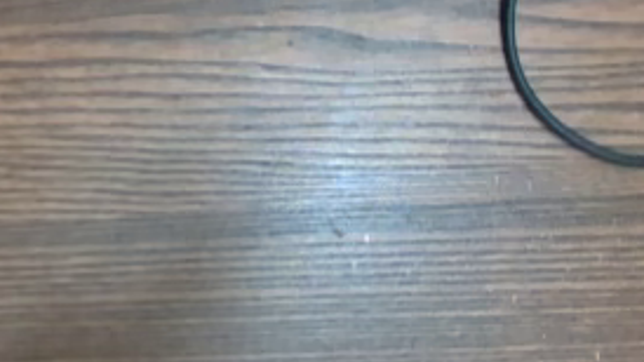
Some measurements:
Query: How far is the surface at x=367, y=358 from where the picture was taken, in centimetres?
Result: Approximately 28.0 centimetres.
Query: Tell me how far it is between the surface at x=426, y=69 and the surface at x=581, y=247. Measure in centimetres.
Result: Approximately 8.9 centimetres.
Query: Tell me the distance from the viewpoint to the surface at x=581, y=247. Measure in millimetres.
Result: Approximately 295 millimetres.
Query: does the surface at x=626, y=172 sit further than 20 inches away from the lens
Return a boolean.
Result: False
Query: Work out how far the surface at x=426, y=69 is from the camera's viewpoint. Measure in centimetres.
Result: Approximately 29.4 centimetres.
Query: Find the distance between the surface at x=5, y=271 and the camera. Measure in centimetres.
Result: Approximately 26.8 centimetres.
